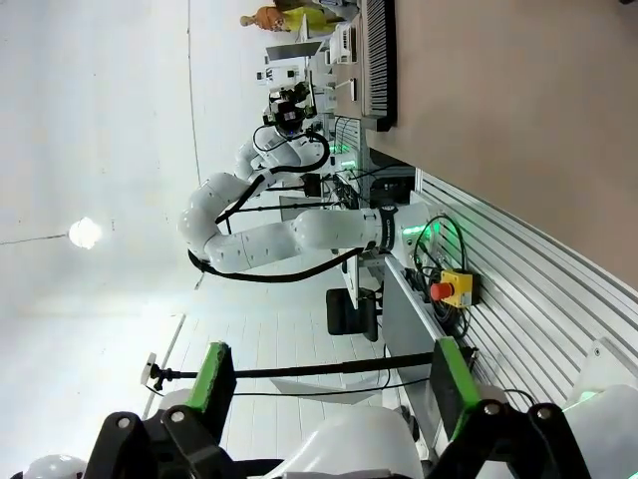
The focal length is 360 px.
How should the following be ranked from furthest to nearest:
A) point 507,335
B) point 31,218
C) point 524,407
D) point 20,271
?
point 31,218 > point 20,271 > point 507,335 > point 524,407

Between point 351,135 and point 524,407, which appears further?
point 351,135

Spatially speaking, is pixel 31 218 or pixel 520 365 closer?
pixel 520 365

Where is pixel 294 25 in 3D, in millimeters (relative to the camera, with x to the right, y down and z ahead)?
(-320, -2720, 3789)

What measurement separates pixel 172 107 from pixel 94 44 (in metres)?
1.74

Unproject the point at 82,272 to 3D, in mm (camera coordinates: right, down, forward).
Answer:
(-4134, 421, 5257)

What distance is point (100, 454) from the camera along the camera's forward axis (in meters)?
0.07

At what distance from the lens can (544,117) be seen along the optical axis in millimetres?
296

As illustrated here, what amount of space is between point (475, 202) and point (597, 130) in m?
0.52

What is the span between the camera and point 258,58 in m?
4.37

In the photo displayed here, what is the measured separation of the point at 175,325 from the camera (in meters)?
4.04

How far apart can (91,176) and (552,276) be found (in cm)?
602.5

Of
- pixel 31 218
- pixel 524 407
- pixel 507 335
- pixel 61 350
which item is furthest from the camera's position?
pixel 31 218

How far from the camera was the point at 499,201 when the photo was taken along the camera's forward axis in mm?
408

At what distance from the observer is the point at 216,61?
4339mm

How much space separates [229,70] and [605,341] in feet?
16.64

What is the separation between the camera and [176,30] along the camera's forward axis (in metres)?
4.08

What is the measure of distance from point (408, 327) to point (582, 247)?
2.842ft

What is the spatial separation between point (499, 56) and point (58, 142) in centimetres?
623.6

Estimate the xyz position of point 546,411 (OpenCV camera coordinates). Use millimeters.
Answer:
(66, 47, 82)

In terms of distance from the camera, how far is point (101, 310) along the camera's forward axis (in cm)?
425.1

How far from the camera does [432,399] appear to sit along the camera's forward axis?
903 mm

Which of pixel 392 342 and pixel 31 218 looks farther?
pixel 31 218
